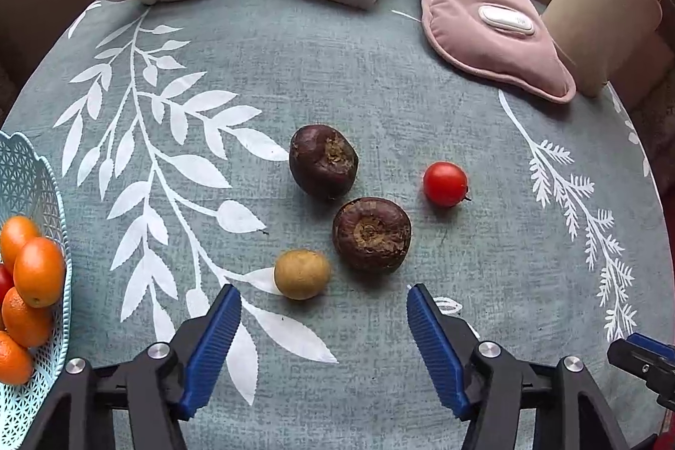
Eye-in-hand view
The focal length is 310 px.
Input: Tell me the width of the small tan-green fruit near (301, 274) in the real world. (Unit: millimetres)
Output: 28 millimetres.
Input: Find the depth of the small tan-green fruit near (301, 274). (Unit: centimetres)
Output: 14.5 centimetres.
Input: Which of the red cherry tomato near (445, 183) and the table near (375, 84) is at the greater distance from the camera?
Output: The table.
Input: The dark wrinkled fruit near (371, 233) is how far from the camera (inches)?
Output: 6.1 inches.
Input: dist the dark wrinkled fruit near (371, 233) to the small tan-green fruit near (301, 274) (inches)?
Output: 1.6 inches.
